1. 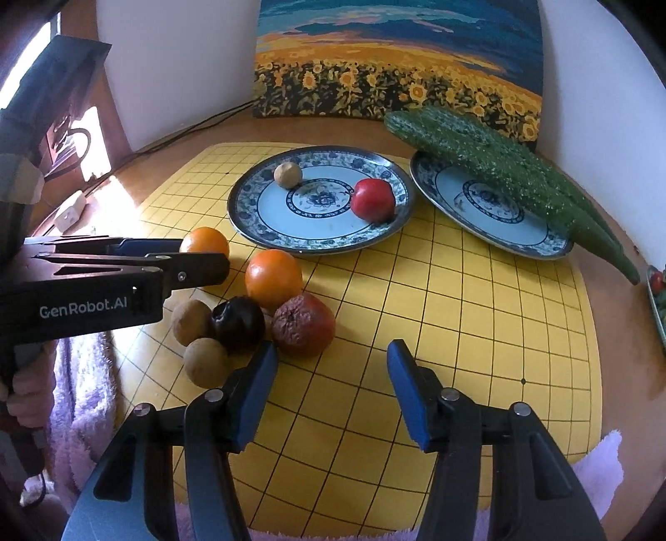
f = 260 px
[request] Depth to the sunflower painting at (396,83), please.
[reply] about 29.2 centimetres
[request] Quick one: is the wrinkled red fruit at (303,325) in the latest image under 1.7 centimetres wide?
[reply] no
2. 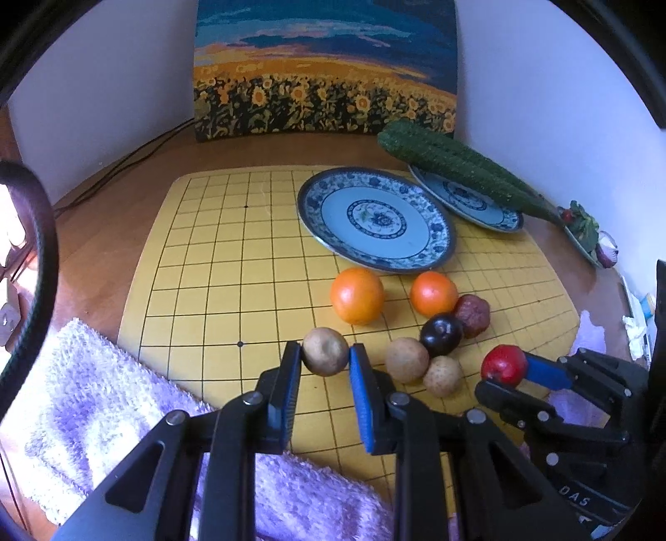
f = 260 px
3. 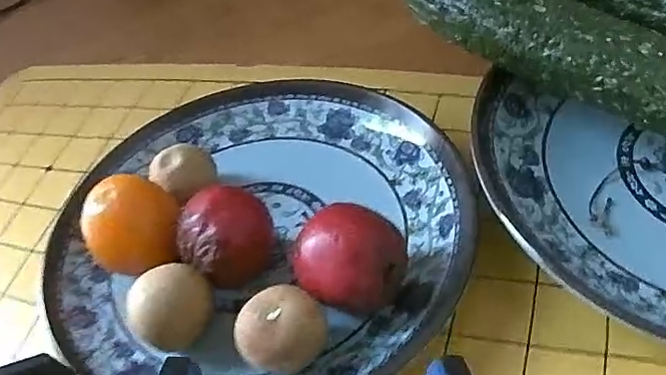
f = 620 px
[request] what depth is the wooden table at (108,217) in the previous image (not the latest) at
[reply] about 20.3 centimetres
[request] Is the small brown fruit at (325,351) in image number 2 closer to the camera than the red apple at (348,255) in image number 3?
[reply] yes
